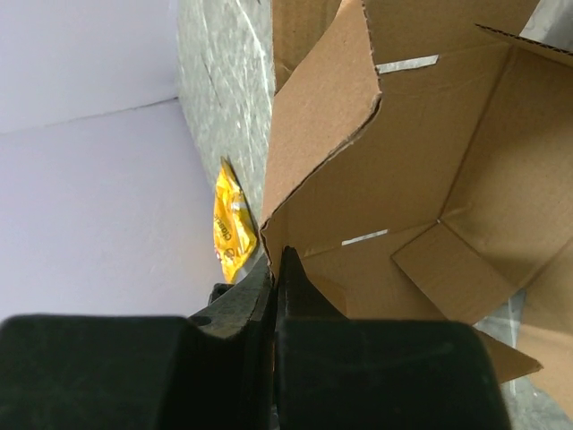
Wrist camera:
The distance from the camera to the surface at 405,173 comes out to 7 inches.
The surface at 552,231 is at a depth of 6 inches.
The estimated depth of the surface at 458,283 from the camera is 8 inches.
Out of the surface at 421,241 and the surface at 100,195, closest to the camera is the surface at 421,241.
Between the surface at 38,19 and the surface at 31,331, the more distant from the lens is the surface at 38,19.
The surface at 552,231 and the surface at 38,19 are 28 inches apart.
